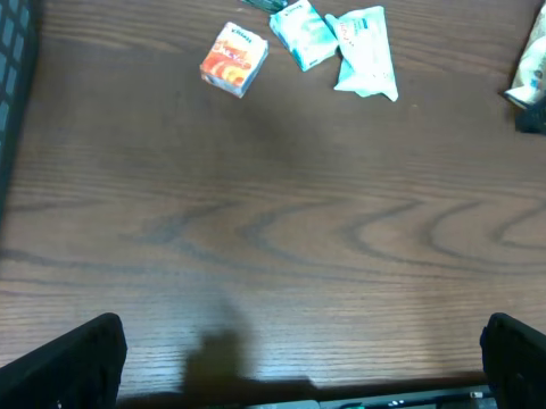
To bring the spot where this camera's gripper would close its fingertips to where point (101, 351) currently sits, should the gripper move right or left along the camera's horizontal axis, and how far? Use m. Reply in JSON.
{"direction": "left", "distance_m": 0.047}

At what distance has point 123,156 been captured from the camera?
412 mm

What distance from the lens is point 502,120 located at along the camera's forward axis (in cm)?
47.9

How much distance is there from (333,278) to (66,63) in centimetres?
38.4

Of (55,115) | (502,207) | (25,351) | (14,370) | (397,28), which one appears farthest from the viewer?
(397,28)

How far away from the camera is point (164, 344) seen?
377 mm

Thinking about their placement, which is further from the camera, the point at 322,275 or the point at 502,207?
the point at 502,207

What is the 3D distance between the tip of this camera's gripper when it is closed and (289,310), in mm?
313

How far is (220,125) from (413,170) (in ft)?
0.790

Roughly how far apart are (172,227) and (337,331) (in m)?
0.210

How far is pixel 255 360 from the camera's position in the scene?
38.3 cm

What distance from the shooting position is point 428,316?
0.413m

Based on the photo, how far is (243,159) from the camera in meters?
0.427

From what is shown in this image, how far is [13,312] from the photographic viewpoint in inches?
14.52

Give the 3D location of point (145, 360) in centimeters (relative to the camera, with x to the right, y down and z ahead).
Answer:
(-12.6, 15.5, 37.2)

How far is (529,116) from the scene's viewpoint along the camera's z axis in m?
0.452

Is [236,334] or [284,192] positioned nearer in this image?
[236,334]

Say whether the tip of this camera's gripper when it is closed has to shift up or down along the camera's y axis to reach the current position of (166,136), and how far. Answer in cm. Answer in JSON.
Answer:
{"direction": "up", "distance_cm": 11.0}

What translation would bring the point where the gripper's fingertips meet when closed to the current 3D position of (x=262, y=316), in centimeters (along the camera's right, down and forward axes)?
(-1.7, 8.5, 29.8)

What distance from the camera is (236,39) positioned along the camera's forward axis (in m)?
0.427

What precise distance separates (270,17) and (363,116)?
173mm

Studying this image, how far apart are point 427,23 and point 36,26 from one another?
48.6 centimetres

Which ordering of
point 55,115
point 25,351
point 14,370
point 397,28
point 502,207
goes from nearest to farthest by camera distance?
point 14,370, point 25,351, point 55,115, point 502,207, point 397,28

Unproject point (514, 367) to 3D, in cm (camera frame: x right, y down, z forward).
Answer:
(5.0, 3.4, 7.3)

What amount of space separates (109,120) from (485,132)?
1.525 feet

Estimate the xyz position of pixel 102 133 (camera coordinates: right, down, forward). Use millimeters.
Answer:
(-184, -77, 415)

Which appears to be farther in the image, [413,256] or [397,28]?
[397,28]
